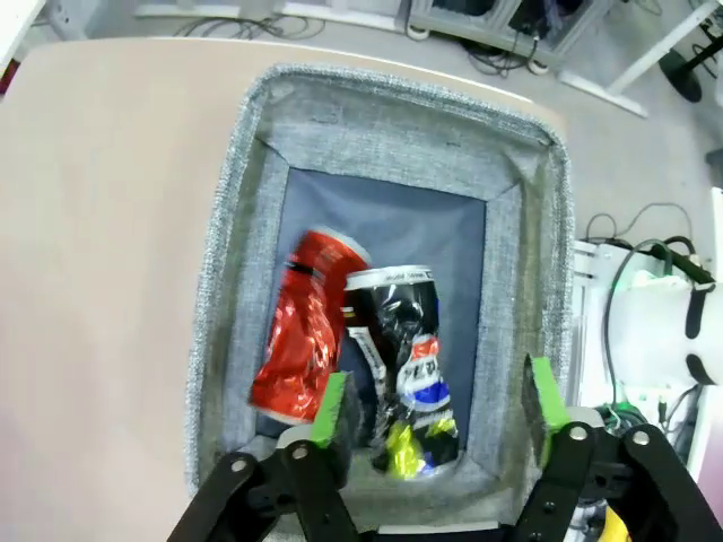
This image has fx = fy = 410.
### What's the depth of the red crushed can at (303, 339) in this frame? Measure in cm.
around 25.5 cm

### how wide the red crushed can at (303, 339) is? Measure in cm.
around 4.6 cm

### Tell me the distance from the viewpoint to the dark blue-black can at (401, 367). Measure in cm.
around 22.9 cm

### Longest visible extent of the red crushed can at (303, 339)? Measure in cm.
around 12.3 cm

